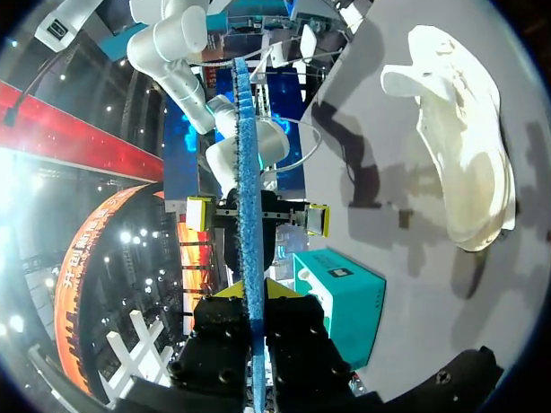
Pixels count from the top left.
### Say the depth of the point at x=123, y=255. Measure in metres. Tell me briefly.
Depth: 3.65m.

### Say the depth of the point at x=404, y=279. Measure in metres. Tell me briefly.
Depth: 0.29m.

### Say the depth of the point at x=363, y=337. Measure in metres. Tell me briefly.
Depth: 0.34m.

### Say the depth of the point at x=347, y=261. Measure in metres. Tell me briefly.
Depth: 0.53m.

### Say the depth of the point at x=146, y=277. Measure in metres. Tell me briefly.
Depth: 4.44m.

